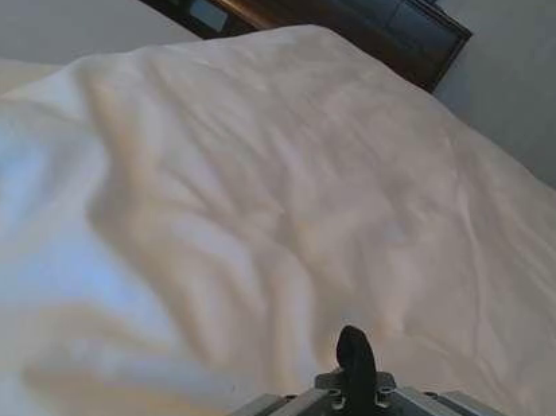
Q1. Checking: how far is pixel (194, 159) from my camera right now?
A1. roughly 373 mm

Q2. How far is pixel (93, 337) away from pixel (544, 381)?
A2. roughly 326 mm

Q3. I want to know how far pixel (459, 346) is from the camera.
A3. roughly 349 mm

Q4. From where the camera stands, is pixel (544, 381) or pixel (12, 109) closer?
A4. pixel (12, 109)

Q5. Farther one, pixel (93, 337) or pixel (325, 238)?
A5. pixel (325, 238)

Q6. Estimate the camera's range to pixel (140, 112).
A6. roughly 388 mm

